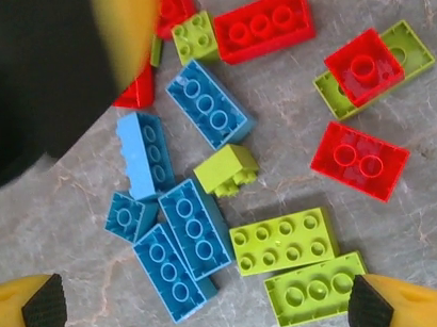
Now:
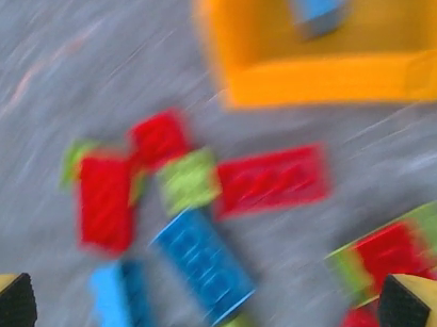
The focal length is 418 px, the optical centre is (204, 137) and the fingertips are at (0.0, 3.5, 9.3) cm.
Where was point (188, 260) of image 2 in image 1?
[194, 105]
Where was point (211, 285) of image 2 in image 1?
[212, 122]
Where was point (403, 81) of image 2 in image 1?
out of view
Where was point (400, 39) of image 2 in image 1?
out of view
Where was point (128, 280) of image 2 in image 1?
[148, 129]
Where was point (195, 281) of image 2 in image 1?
[200, 122]
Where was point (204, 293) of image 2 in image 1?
[207, 129]
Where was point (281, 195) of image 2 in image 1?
[272, 37]
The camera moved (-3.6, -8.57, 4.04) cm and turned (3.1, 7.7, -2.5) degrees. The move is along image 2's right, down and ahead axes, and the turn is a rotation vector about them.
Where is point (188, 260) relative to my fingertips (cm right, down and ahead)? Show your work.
Match in image 1: (194, 105)
Lens distortion: small
Corrected for the turn = (194, 105) rotated by (-3.1, -7.7, 2.5) degrees = (138, 126)
Parallax in y = 126 - 260 = -134 px
Pixels from centre = 126 - 137 = -11 px
Depth = (focal length * move down - pixels from centre * move ahead) / parallax = (418 * (-8.57) - (-11) * 4.04) / (-134) = (-3582.26 - (-44.44)) / (-134) = -3537.82 / (-134) = 26.4 cm
Right of the camera = (x - centre x) * depth / focal length = (188 - 204) * 26.4 / 418 = -1.0 cm
Down from the camera = (y - centre y) * depth / focal length = (260 - 137) * 26.4 / 418 = 7.8 cm
From the fingertips = (right, down, depth) - fingertips = (-1.0, 7.8, 26.4) - (0.0, 3.5, 9.3) = (-1.0, 4.3, 17.1) cm
Is that point where the fingertips would close? no
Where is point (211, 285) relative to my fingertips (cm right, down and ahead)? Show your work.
Match in image 1: (212, 122)
Lens distortion: small
Corrected for the turn = (212, 122) rotated by (-3.1, -7.7, 2.5) degrees = (156, 144)
Parallax in y = 144 - 285 = -141 px
Pixels from centre = 144 - 137 = 7 px
Depth = (focal length * move down - pixels from centre * move ahead) / parallax = (418 * (-8.57) - 7 * 4.04) / (-141) = (-3582.26 - 28.28) / (-141) = -3610.54 / (-141) = 25.6 cm
Right of the camera = (x - centre x) * depth / focal length = (211 - 204) * 25.6 / 418 = 0.4 cm
Down from the camera = (y - centre y) * depth / focal length = (285 - 137) * 25.6 / 418 = 9.1 cm
From the fingertips = (right, down, depth) - fingertips = (0.4, 9.1, 25.6) - (0.0, 3.5, 9.3) = (0.4, 5.6, 16.3) cm
Is that point where the fingertips would close? no
